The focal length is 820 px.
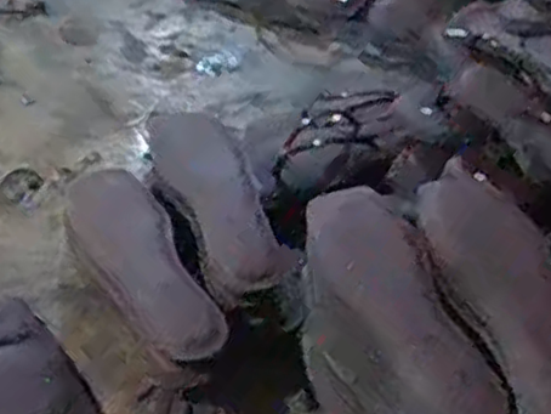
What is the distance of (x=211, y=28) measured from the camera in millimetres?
1140

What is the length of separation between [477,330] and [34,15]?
0.756 metres

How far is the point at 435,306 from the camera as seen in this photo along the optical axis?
733 millimetres

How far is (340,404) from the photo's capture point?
2.358ft

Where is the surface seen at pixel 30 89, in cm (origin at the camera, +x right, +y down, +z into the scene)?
(-31.7, -15.3, 104.1)

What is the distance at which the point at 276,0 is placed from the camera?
3.912 feet

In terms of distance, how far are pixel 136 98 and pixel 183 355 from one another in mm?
426

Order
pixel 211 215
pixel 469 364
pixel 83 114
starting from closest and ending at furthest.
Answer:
pixel 469 364, pixel 211 215, pixel 83 114

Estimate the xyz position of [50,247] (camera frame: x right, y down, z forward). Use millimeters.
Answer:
(-227, 41, 814)

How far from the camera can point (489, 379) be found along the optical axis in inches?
28.13

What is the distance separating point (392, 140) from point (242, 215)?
229 millimetres

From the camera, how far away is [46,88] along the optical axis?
1.042 m

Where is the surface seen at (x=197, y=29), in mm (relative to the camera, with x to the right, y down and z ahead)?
(-110, -249, 1140)

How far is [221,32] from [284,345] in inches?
21.70

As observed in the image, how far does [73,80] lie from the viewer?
1.048 metres

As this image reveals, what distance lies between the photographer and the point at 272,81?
1.077m

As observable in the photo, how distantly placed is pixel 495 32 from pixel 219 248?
0.422 metres

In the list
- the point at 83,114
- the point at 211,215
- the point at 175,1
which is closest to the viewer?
the point at 211,215

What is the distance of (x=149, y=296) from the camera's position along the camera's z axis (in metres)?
0.752

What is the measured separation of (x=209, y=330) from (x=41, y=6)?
25.36 inches

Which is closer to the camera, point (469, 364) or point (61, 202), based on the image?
point (469, 364)

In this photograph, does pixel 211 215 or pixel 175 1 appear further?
pixel 175 1

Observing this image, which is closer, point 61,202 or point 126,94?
point 61,202
